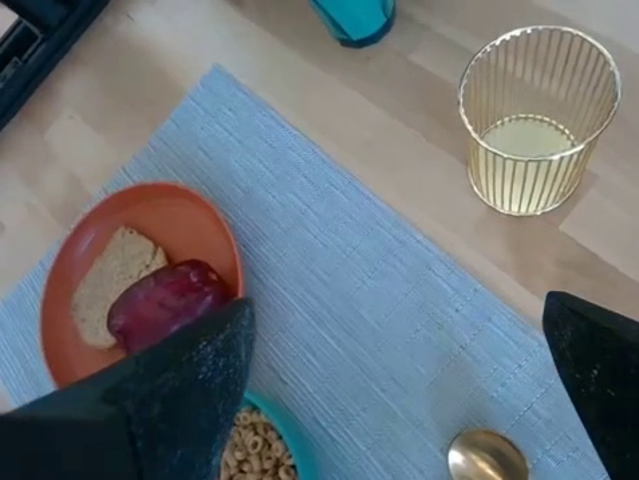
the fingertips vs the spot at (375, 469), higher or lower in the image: higher
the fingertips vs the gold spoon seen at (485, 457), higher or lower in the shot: higher
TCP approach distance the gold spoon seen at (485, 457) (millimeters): 106
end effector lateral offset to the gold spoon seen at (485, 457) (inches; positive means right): +2.6
